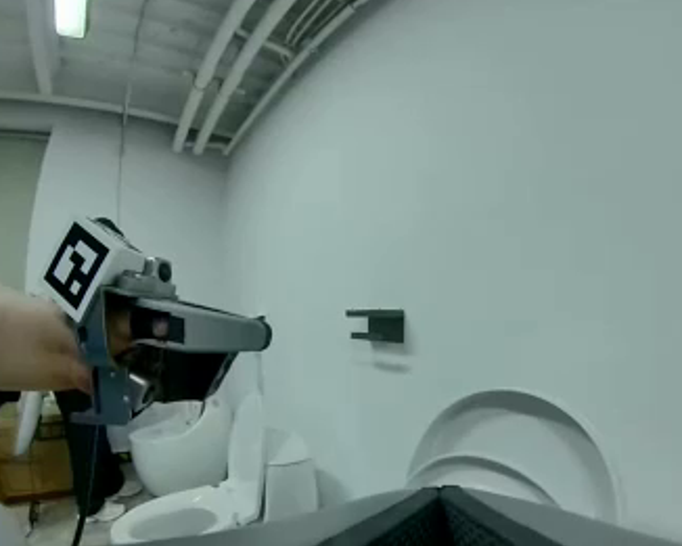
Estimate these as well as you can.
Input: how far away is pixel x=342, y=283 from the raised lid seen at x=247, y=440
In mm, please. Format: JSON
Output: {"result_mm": 667}
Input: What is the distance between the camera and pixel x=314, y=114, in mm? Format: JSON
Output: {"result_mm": 1586}
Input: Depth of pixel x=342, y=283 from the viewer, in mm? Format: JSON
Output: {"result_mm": 1191}
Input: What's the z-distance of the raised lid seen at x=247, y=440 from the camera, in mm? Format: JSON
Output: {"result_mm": 1080}
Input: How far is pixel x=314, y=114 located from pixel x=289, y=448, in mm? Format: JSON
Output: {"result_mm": 1489}
